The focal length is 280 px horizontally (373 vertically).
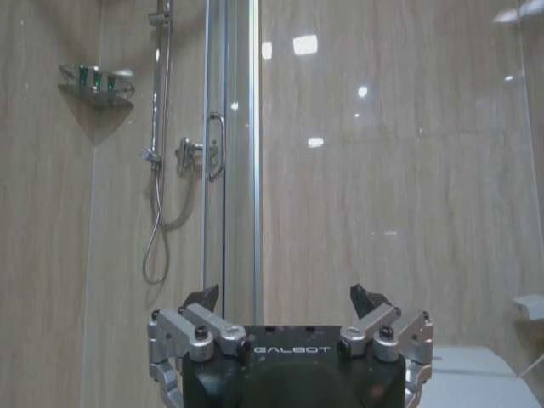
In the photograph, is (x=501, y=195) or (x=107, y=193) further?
(x=107, y=193)

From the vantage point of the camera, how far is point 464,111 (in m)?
1.108

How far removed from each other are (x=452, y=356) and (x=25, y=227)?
4.889 ft

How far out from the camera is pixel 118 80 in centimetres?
130.0

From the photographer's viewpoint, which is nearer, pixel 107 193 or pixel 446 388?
pixel 446 388

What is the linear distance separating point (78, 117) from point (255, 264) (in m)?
0.943

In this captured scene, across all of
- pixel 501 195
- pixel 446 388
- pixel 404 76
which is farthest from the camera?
pixel 404 76

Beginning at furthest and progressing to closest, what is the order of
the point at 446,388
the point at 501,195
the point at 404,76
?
1. the point at 404,76
2. the point at 501,195
3. the point at 446,388

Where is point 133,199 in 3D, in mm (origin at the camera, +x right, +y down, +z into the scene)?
(-640, -20, 1272)

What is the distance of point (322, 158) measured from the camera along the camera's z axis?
120.1 cm

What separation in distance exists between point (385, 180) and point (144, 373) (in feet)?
3.937

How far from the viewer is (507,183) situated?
103.1 cm

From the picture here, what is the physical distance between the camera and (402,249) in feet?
3.548

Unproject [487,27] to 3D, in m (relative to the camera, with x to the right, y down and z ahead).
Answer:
(0.898, -0.554, 1.133)

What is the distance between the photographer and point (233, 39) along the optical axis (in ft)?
3.425

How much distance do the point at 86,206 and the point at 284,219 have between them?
919 millimetres

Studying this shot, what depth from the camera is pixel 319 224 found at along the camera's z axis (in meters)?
1.161

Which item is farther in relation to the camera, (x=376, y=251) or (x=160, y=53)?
(x=160, y=53)

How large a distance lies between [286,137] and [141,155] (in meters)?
0.627

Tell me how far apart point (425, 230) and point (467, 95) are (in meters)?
0.458

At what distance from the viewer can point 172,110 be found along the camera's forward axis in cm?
127.4

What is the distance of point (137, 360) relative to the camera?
3.969 ft

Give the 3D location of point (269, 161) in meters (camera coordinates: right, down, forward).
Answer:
(-0.013, -0.150, 1.245)
